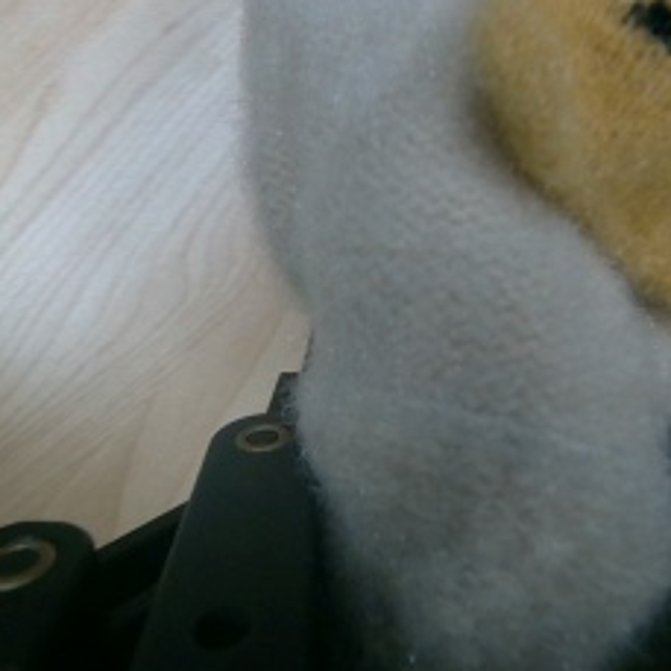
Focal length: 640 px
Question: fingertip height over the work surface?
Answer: 10.8cm.

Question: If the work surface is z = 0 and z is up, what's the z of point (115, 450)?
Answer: 0.0cm.

